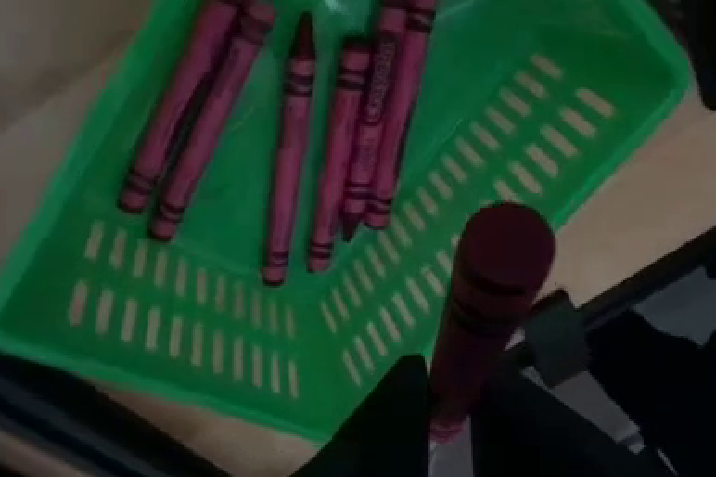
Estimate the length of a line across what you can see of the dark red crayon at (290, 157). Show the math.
Real size ≈ 9.0 cm
Edge pixels: (274, 285), (309, 15)
Apparent size = √((309 - 274)² + (285 - 15)²) = 272 px
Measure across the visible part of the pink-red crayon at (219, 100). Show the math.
Real size ≈ 7.8 cm
Edge pixels: (158, 237), (264, 2)
Apparent size = √((264 - 158)² + (237 - 2)²) = 258 px
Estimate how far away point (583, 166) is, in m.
0.164
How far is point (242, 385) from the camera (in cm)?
18.5
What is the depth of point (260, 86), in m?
0.178
